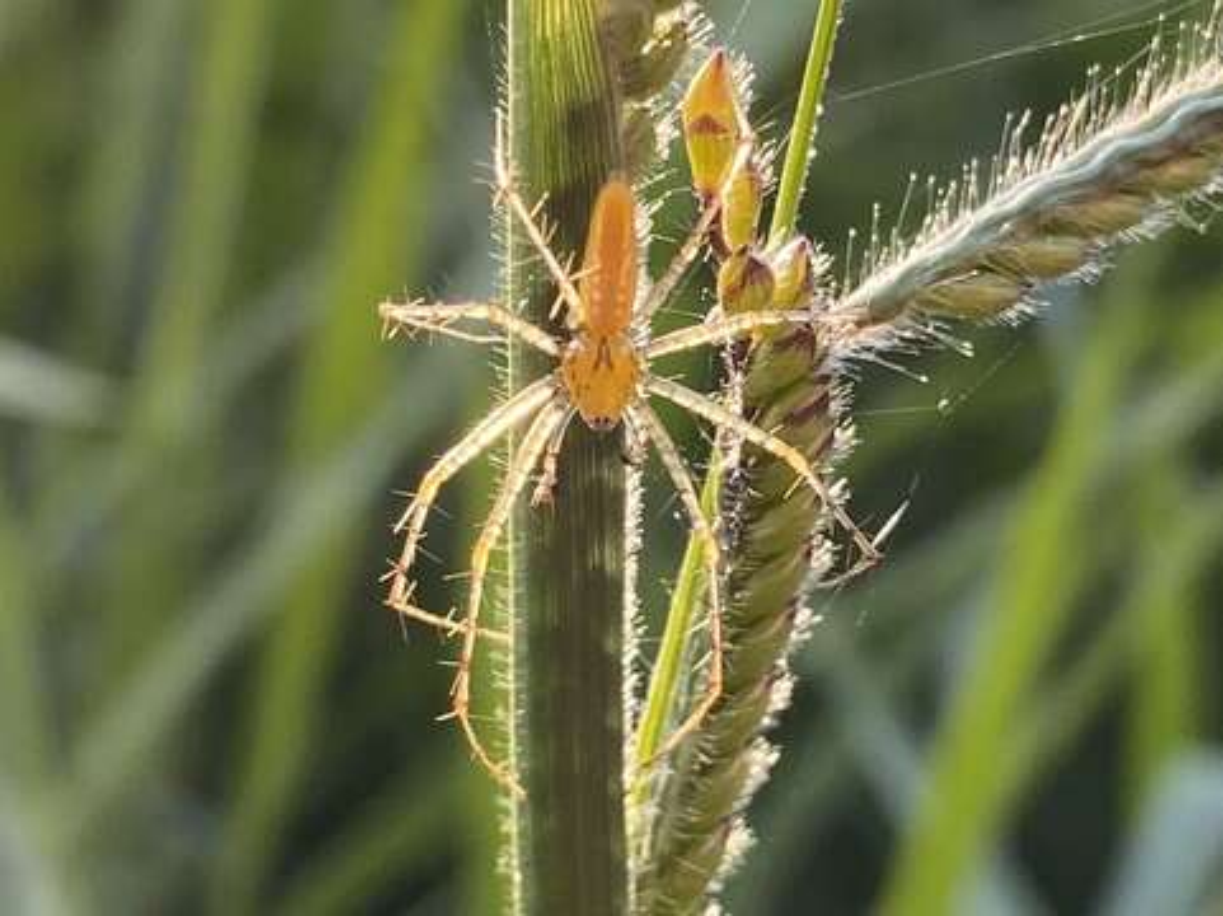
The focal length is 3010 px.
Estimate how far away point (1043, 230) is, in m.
0.102
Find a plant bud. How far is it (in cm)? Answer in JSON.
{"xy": [713, 123], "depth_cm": 10.6}
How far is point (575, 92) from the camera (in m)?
0.102
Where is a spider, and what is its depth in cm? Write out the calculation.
Position in the image: (588, 395)
Edges: (491, 772), (746, 136)
Apparent span = √((746 - 491)² + (772 - 136)²) = 685 px
Actual span ≈ 2.6 cm
Depth = focal length · actual span / apparent span = 3010 · 2.6 / 685 = 11.4 cm
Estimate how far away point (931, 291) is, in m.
0.103
